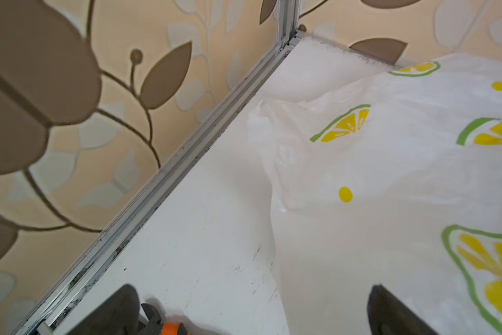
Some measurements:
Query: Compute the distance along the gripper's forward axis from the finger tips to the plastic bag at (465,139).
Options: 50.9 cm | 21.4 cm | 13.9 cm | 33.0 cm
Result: 13.9 cm
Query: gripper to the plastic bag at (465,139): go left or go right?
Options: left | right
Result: right
